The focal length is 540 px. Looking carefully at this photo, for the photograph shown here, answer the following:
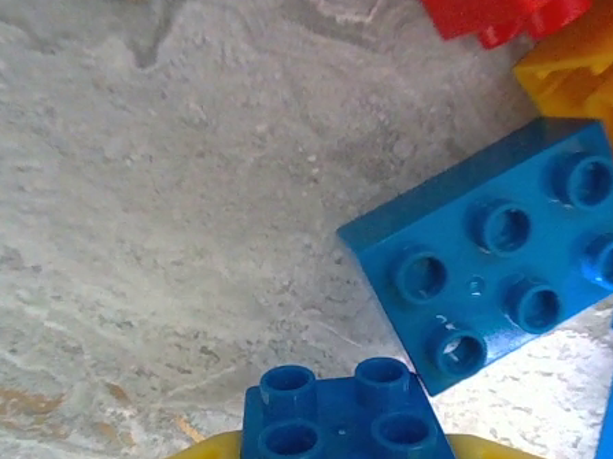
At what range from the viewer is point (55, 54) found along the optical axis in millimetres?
94

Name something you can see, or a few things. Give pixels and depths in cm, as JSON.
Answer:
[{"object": "larger blue brick", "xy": [499, 258], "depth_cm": 9.0}]

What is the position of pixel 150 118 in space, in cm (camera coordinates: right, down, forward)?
(-2.7, -1.9, 9.8)

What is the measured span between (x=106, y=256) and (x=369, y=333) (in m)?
0.054

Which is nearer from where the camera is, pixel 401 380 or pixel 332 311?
pixel 401 380

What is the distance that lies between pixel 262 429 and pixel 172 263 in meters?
0.041

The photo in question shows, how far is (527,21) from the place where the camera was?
3.11 inches

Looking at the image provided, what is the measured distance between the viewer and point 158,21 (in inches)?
3.72

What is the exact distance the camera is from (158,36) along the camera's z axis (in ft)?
0.312

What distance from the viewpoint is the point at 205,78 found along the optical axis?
9.7cm

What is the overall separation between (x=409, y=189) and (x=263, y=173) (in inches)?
1.12

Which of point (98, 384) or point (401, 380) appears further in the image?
point (98, 384)

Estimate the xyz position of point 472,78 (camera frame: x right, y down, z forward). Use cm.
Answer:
(3.2, -2.9, 10.3)

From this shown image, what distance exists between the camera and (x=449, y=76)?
0.103m

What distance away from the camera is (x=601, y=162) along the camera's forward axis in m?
0.087

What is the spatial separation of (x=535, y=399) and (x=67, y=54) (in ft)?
0.392

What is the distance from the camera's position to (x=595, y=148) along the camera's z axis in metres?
0.090

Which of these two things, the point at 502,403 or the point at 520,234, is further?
the point at 502,403
